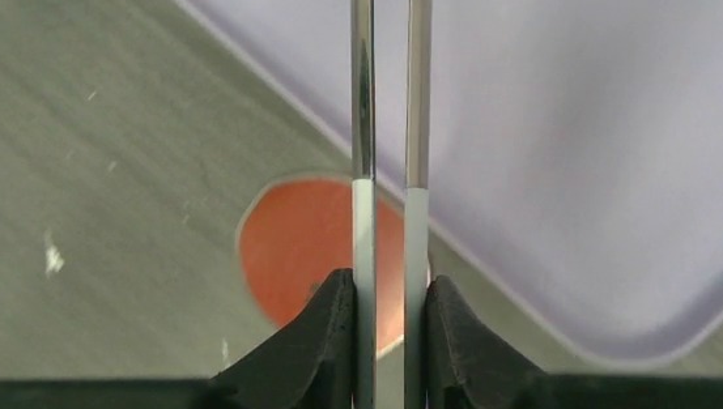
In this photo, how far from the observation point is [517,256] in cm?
22.4

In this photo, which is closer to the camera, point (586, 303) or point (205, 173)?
point (586, 303)

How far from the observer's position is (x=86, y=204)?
0.277m

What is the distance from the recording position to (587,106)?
0.211 metres

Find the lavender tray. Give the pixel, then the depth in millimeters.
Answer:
[664,92], 203 millimeters

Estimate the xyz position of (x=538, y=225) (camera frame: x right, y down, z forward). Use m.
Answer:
(0.070, 0.008, 0.220)

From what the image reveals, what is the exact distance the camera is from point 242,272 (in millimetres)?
259

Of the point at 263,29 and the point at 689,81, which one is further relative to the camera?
the point at 263,29

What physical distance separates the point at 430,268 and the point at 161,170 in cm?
13.0

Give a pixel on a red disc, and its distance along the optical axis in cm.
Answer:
[292, 242], 25.1 cm

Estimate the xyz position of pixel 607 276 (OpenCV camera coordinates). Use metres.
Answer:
(0.097, 0.028, 0.215)

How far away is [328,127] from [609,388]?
212 mm

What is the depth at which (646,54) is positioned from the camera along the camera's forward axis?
0.203 m

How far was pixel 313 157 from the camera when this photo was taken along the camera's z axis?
24.4 centimetres

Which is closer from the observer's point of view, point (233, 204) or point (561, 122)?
point (561, 122)

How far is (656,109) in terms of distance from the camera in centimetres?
20.4

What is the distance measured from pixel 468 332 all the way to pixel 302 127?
16.2cm

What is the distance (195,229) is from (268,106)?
66mm

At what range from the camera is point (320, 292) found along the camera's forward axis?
12.6 centimetres
